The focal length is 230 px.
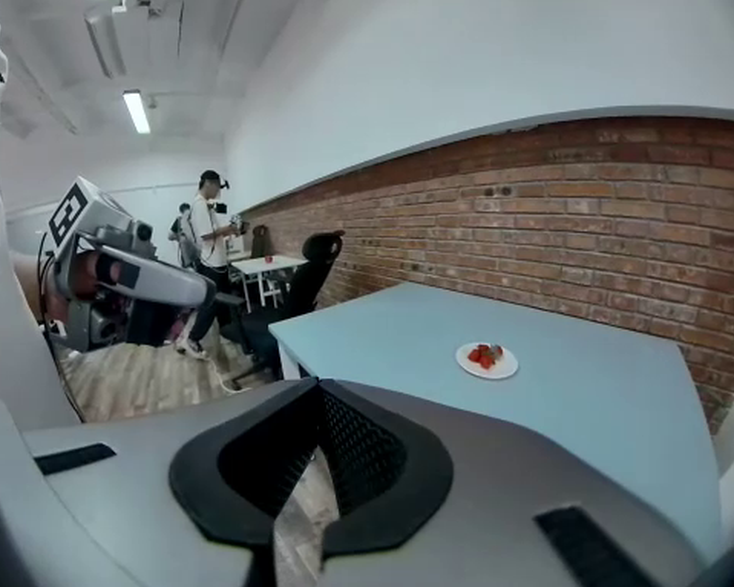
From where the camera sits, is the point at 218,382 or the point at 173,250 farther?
the point at 173,250

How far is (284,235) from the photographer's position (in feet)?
7.718

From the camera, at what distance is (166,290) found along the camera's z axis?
5.28 inches

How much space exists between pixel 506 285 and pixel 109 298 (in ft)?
3.681

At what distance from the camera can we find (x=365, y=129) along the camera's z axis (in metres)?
1.053

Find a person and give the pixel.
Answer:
(210, 232)

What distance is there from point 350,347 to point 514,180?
33.47 inches

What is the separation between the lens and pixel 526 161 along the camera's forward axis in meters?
0.724

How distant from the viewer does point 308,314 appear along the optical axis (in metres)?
0.907

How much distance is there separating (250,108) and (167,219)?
2.511m

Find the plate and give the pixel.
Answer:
(506, 370)

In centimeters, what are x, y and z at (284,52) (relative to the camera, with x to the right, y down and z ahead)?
(-63.3, -213.9, 133.8)

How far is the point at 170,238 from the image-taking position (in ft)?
7.976

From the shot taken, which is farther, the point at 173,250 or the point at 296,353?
the point at 173,250

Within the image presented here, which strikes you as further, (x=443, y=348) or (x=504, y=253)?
(x=504, y=253)

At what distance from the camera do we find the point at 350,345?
0.690 metres

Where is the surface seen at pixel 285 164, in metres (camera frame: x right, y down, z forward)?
(-0.680, -1.125, 1.745)

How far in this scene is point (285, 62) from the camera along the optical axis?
4.459 feet

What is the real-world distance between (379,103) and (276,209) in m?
1.819
